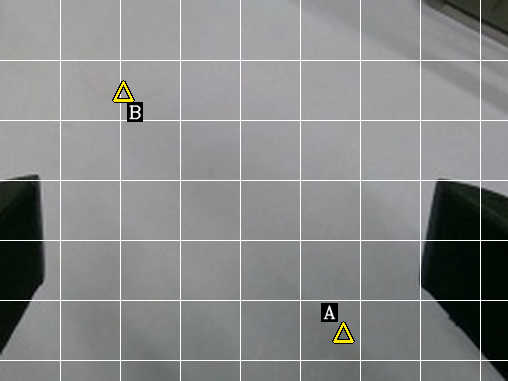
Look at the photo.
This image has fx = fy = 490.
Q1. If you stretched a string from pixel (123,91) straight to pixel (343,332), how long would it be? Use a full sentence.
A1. distance from pixel (123,91) to pixel (343,332) is roughly 10.3 cm

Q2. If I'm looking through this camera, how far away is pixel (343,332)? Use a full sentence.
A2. From the viewpoint of this photo, pixel (343,332) is 12.6 cm away.

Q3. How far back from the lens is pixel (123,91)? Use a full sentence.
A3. Measured from the camera, pixel (123,91) is 16.4 cm away.

